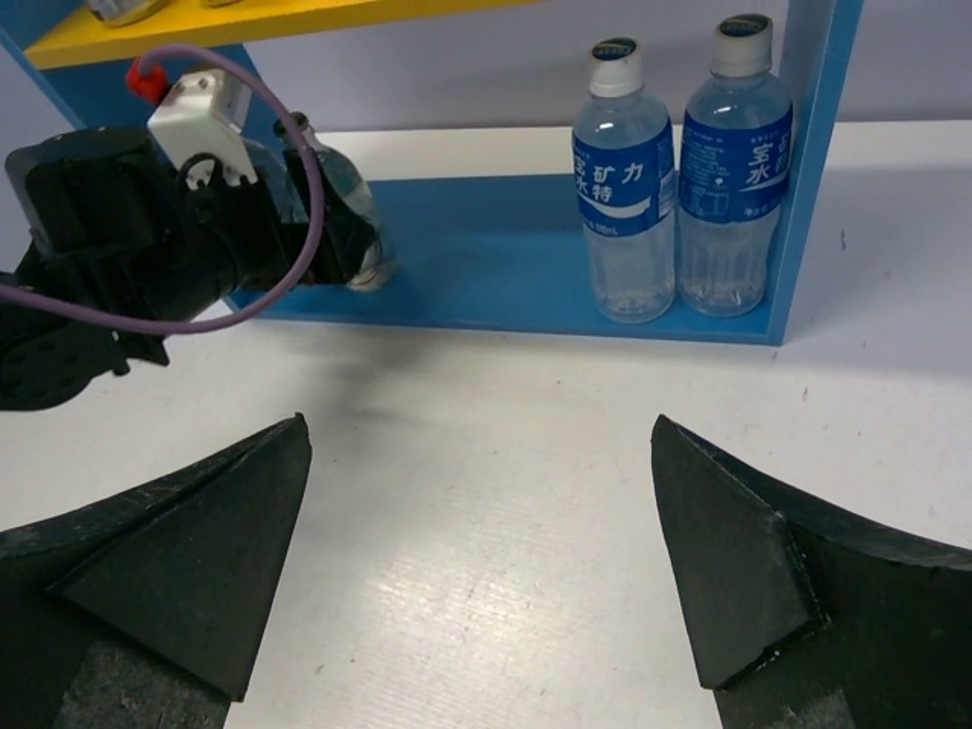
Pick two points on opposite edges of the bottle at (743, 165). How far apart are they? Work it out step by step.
True span ≈ 6.1 cm
Edges: (682, 160), (786, 169)
Apparent span = √((786 − 682)² + (169 − 160)²) = 104 px
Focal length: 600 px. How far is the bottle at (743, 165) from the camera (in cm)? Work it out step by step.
Distance from the camera = focal length × true span ÷ apparent span = 600 × 6.1 ÷ 104 = 35.2 cm
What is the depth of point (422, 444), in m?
0.47
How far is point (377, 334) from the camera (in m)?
0.55
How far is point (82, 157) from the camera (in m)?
0.30
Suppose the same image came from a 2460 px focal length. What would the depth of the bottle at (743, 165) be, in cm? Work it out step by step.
Distance from the camera = focal length × true span ÷ apparent span = 2460 × 6.1 ÷ 104 = 144.3 cm
